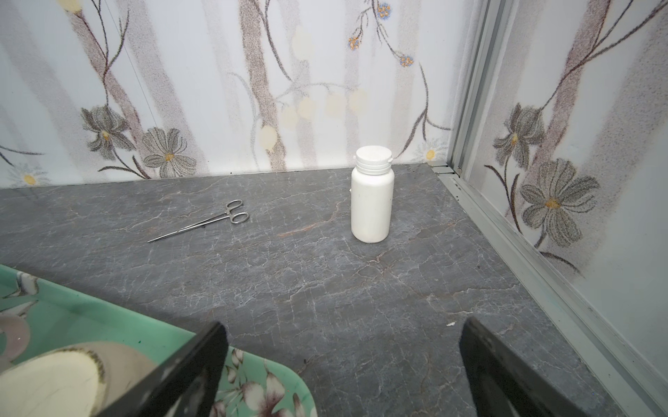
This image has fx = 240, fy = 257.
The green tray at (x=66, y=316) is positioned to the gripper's left.
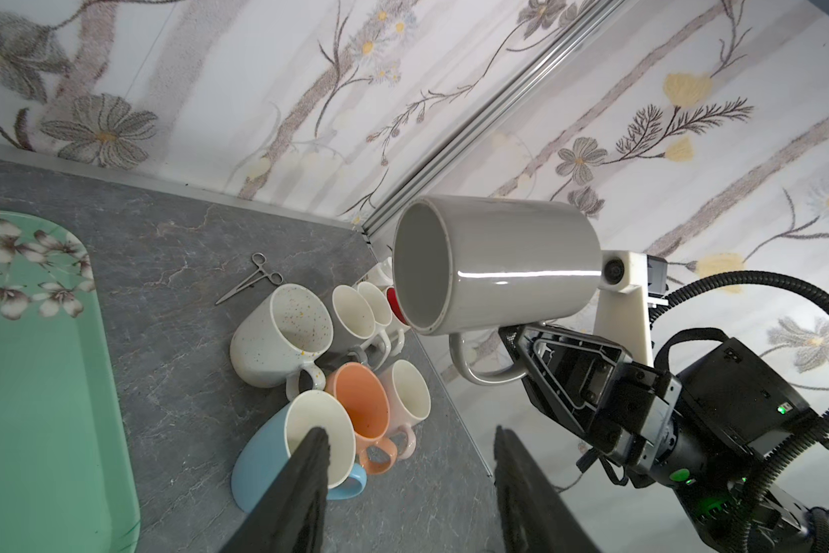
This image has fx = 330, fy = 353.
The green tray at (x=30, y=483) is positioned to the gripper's left.
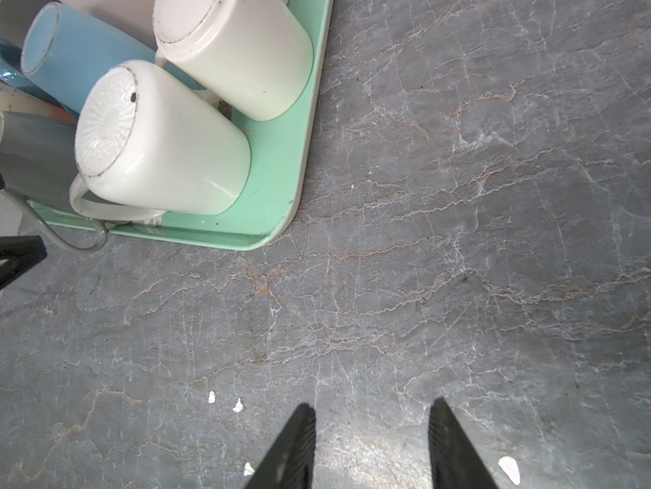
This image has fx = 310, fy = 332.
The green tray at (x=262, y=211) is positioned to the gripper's left.
